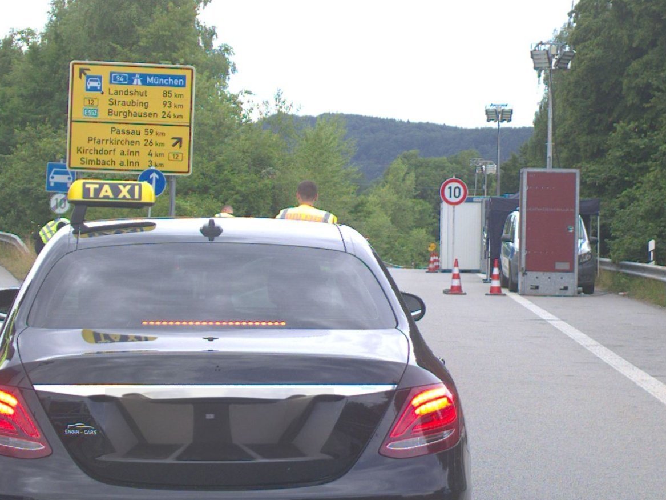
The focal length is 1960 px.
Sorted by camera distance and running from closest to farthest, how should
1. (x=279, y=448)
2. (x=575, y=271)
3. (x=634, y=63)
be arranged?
(x=279, y=448) < (x=575, y=271) < (x=634, y=63)

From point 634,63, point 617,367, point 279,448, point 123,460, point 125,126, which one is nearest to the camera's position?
point 123,460

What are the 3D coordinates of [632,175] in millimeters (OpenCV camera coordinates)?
(9033, -2246, 58965)

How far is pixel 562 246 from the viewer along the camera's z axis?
4155cm

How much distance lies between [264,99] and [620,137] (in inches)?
473

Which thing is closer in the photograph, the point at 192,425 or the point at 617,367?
the point at 192,425

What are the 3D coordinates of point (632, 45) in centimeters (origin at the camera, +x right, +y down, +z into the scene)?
(942, -639, 6147)

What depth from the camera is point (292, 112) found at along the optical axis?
7147cm

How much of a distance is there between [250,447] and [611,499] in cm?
471

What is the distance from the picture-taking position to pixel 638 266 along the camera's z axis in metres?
46.8

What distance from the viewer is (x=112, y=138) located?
52.0 metres

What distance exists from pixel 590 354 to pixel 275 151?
42.6 m

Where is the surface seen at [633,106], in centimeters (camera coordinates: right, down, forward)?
(924, -439, 6005)

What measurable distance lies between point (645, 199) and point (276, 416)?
51.2 m

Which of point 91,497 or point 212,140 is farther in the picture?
point 212,140

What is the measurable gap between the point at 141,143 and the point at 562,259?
48.5 feet

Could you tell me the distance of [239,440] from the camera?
6269 mm

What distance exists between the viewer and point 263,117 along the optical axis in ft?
211

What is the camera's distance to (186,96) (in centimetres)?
5219

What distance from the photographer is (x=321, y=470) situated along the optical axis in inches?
243

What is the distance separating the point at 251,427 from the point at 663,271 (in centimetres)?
3567

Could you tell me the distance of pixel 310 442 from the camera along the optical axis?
6.29 meters

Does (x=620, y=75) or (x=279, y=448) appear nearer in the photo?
(x=279, y=448)
